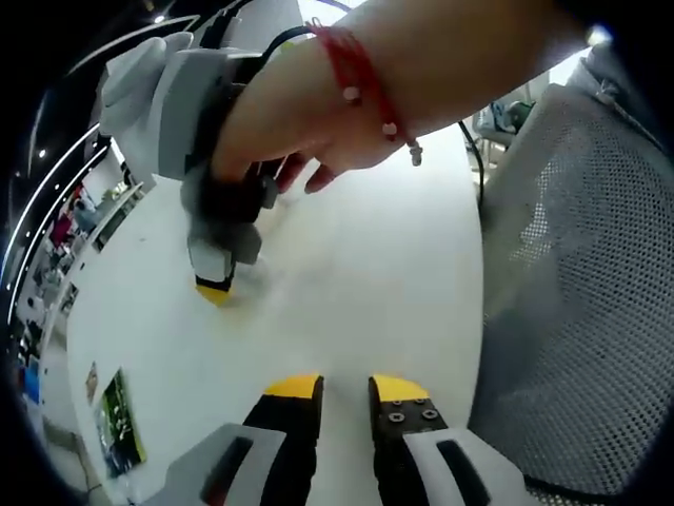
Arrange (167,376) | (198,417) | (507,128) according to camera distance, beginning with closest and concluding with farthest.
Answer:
(198,417)
(167,376)
(507,128)

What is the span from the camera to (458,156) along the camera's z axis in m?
0.27

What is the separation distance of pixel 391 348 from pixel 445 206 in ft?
0.50

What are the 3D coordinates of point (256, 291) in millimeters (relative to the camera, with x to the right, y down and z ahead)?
(-78, 15, 180)

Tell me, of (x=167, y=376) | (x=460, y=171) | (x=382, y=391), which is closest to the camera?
(x=382, y=391)

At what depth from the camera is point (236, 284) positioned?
0.19m

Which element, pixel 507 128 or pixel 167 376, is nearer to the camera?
pixel 167 376

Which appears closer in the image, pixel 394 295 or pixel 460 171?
pixel 394 295

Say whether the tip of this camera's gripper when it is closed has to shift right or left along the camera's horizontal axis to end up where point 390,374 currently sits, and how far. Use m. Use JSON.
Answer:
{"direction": "right", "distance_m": 0.028}

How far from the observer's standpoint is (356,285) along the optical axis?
166 mm

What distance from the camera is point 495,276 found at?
14.5 centimetres

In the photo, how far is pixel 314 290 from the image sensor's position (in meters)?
0.17

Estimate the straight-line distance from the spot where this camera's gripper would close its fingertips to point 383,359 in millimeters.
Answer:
26

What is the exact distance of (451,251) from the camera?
16.8 centimetres

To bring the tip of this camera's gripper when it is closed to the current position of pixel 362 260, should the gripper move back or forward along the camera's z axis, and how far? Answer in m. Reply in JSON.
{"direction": "forward", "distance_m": 0.054}

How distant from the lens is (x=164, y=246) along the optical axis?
10.92 inches

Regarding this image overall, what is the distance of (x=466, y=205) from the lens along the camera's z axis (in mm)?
198

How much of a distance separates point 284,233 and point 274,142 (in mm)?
155

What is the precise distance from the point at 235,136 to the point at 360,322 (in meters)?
0.13

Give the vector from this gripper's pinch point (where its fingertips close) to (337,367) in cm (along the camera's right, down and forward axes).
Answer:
(-0.4, 0.8, 0.7)

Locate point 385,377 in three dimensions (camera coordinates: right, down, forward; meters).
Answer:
(0.020, 0.055, 0.108)

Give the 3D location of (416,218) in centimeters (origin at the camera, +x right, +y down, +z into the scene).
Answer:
(6.5, -5.2, 19.7)

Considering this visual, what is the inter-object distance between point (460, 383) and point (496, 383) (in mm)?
25

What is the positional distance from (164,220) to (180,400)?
0.40 meters

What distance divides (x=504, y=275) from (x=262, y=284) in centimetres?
20.0

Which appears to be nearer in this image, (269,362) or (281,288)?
(269,362)

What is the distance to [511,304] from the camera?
0.416 ft
